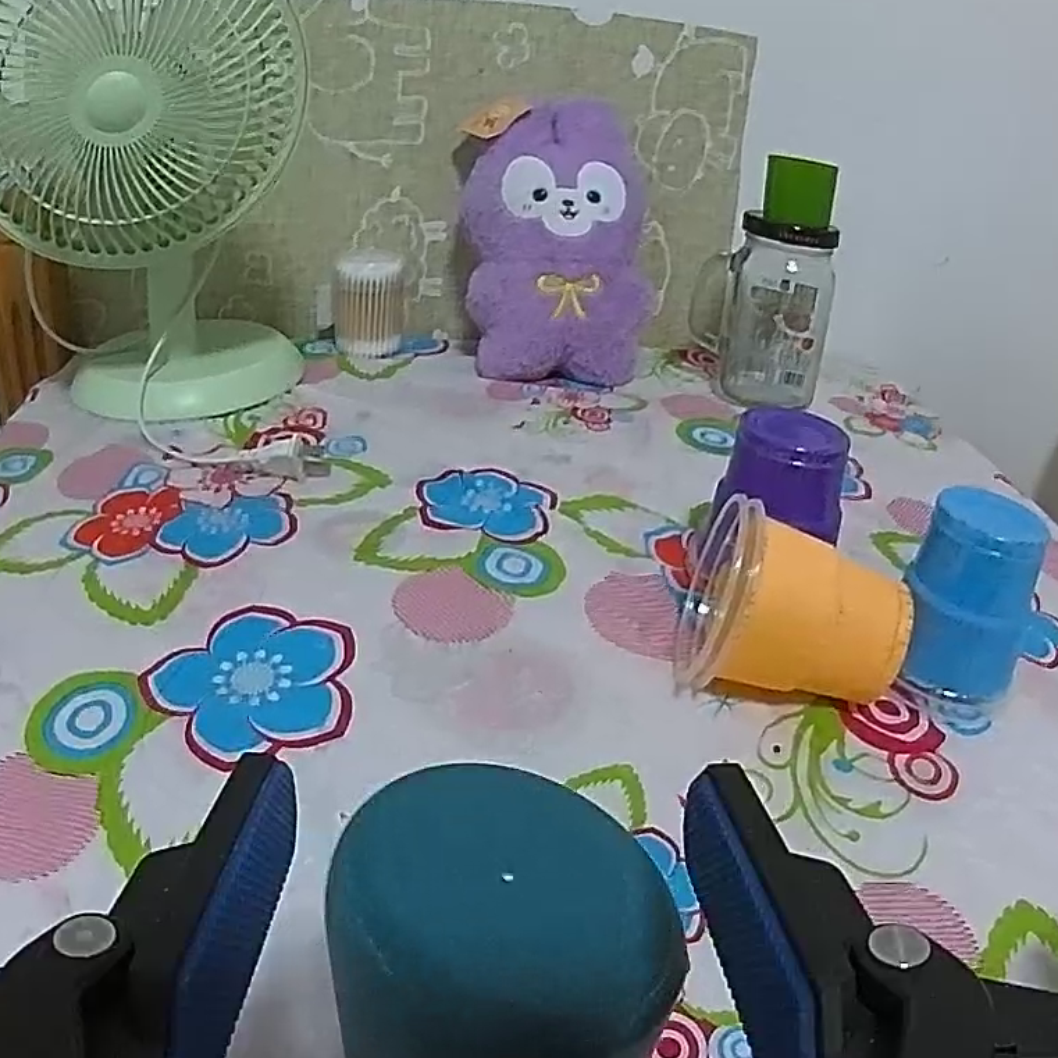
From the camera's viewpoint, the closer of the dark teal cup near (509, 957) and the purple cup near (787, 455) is the dark teal cup.
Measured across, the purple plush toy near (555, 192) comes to 12.0 cm.
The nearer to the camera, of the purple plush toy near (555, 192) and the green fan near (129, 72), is the green fan.
